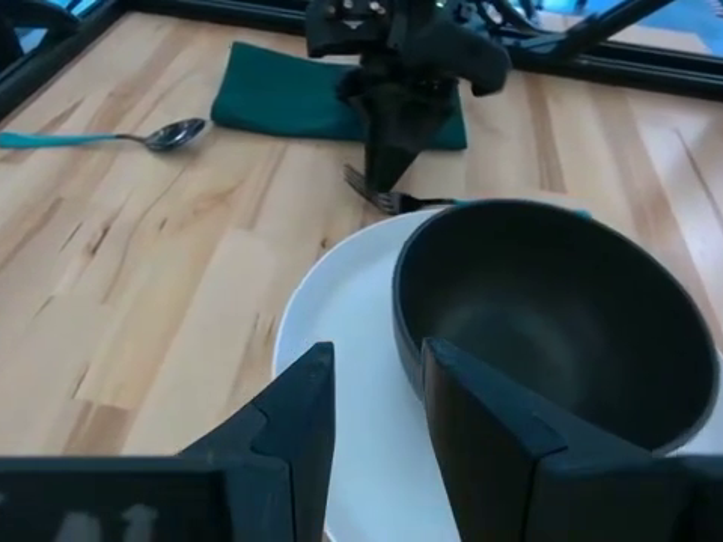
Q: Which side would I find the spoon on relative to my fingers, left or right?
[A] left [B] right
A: [A] left
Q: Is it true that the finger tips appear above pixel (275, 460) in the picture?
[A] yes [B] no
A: [A] yes
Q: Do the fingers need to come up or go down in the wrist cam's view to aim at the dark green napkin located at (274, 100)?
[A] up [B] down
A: [A] up
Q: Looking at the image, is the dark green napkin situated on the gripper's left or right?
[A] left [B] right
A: [A] left
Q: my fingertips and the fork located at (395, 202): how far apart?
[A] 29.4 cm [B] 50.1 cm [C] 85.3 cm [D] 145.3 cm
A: [A] 29.4 cm
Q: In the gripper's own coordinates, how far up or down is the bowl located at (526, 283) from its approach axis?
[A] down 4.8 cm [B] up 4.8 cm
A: [A] down 4.8 cm
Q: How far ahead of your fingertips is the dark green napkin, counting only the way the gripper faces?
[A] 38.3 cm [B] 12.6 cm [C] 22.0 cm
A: [A] 38.3 cm
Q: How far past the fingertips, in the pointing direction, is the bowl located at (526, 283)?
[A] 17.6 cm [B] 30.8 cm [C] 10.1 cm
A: [A] 17.6 cm
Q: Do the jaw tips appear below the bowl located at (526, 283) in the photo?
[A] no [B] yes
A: [B] yes
